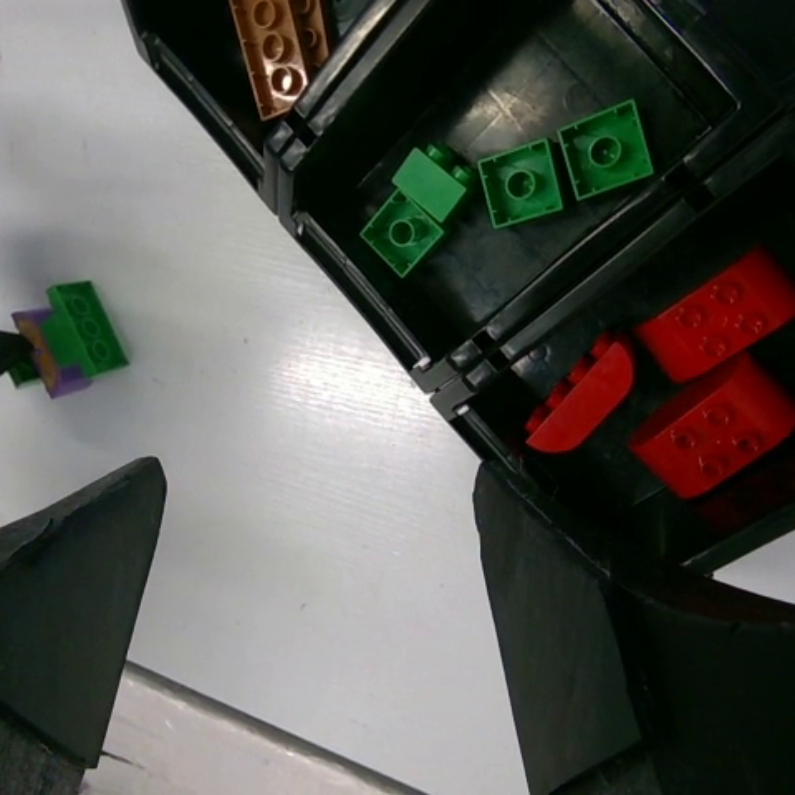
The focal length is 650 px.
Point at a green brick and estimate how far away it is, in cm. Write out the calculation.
Location: (603, 148)
Edges: (593, 114), (617, 186)
Apparent size = √((617 − 593)² + (186 − 114)²) = 76 px
Real size ≈ 3.2 cm
Distance = focal length × real size / apparent size = 650 × 3.2 / 76 = 27.4 cm
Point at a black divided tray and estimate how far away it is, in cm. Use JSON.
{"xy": [741, 86], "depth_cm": 20.4}
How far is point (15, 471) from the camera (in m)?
0.514
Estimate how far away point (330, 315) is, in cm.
37.1
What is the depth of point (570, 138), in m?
0.279
